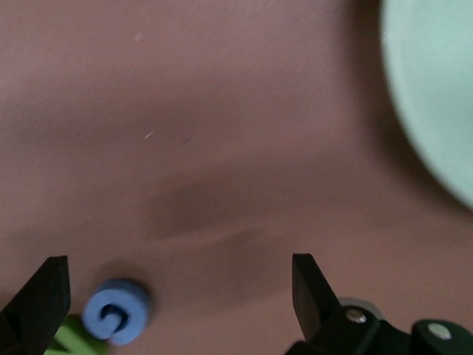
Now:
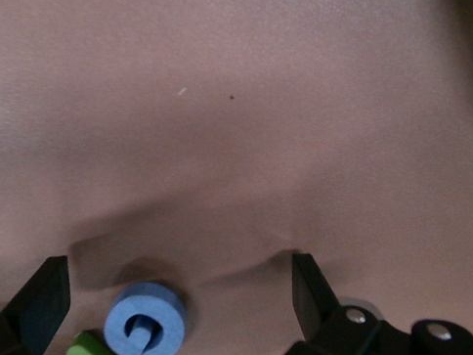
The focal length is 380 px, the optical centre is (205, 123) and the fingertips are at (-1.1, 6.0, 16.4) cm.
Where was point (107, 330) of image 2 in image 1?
[86, 314]
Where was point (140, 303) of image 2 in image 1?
[112, 295]
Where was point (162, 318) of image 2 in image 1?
[130, 307]
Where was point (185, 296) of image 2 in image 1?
[149, 290]
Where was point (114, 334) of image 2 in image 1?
[92, 318]
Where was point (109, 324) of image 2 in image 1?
[88, 310]
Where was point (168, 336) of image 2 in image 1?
[134, 321]
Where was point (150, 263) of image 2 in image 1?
[122, 264]
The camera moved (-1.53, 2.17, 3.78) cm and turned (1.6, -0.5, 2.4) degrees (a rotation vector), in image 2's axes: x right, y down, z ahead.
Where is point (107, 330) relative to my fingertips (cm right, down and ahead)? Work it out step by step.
In image 1: (86, 314)
Lens distortion: small, but there's too little parallax to triangulate reliably
Depth ≈ 14.9 cm
Right of the camera = (x − centre x) × depth / focal length = (107 − 205) × 14.9 / 380 = -3.8 cm
Down from the camera = (y − centre y) × depth / focal length = (330 − 123) × 14.9 / 380 = 8.1 cm
Offset = (right, down, depth) − fingertips = (-3.8, 8.1, 14.9) − (-1.1, 6.0, 16.4) = (-2.7, 2.1, -1.5) cm
Would the fingertips close on that exact spot? no
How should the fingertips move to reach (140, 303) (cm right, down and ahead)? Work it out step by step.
In image 1: (112, 295)
Lens distortion: small
Without the rotation = (112, 295) rotated by (-1.6, 0.5, -2.4) degrees = (122, 311)
Parallax in x = 122 − 140 = -18 px
Pixels from centre = 122 − 205 = -83 px
Depth = (focal length × move right − pixels from centre × move ahead) / parallax = (380 × (-1.53) − (-83) × 3.78) / (-18) = (-581.4 − (-313.74)) / (-18) = -267.66 / (-18) = 14.9 cm
Right of the camera = (x − centre x) × depth / focal length = (140 − 205) × 14.9 / 380 = -2.5 cm
Down from the camera = (y − centre y) × depth / focal length = (303 − 123) × 14.9 / 380 = 7.1 cm
Offset = (right, down, depth) − fingertips = (-2.5, 7.1, 14.9) − (-1.1, 6.0, 16.4) = (-1.4, 1.1, -1.5) cm
Would the fingertips close on that exact spot? yes
